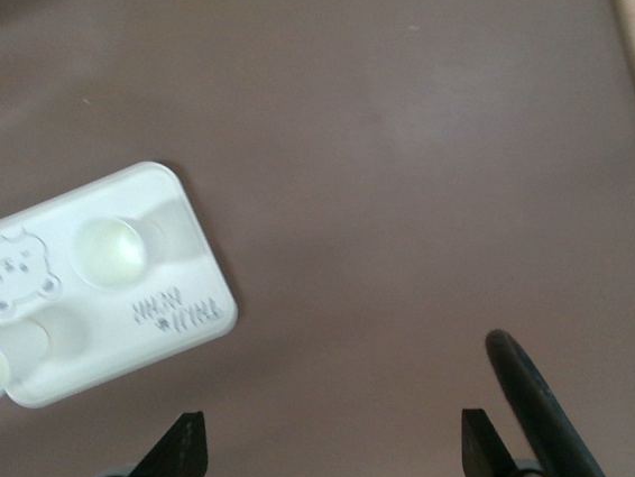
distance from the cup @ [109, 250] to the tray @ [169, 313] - 10.4 cm
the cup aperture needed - 8.3 cm
